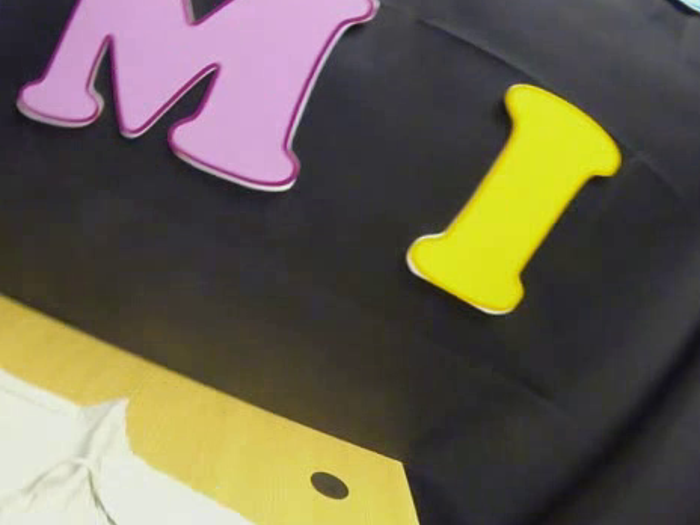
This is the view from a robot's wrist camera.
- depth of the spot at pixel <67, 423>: 39.6 cm.
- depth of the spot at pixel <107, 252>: 53.5 cm.
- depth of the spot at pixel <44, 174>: 49.9 cm.
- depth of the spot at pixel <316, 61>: 48.4 cm.
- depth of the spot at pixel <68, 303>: 55.5 cm.
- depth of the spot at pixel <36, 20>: 43.3 cm.
